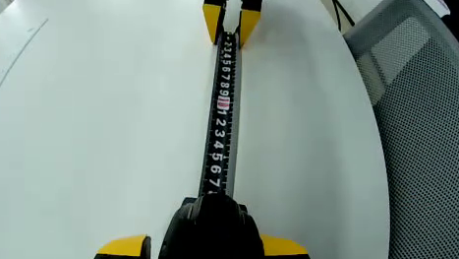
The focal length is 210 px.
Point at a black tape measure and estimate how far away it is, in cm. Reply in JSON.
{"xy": [220, 148], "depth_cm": 17.7}
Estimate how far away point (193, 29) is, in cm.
24.8
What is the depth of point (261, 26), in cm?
25.6
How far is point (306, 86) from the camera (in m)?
0.21
